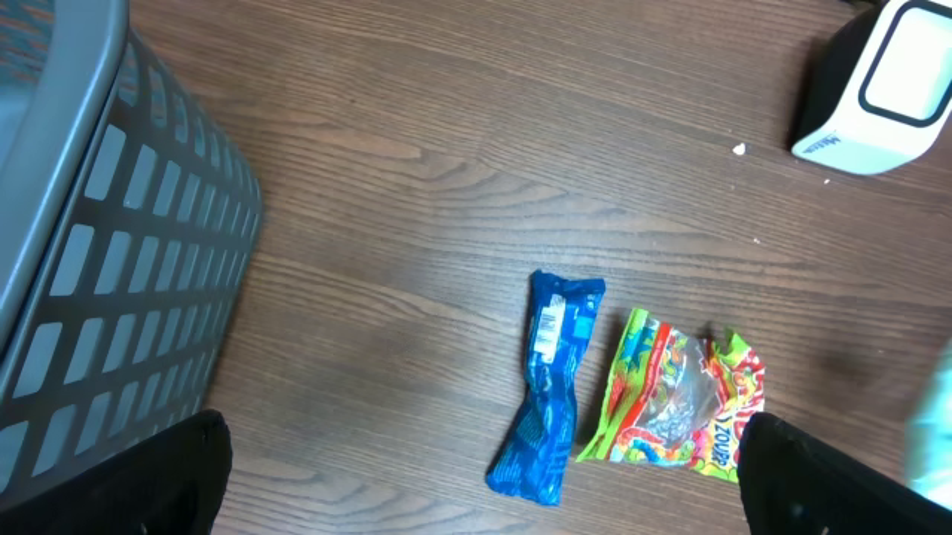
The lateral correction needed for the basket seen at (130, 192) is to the left.
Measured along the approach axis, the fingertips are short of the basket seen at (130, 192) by 122 millimetres.
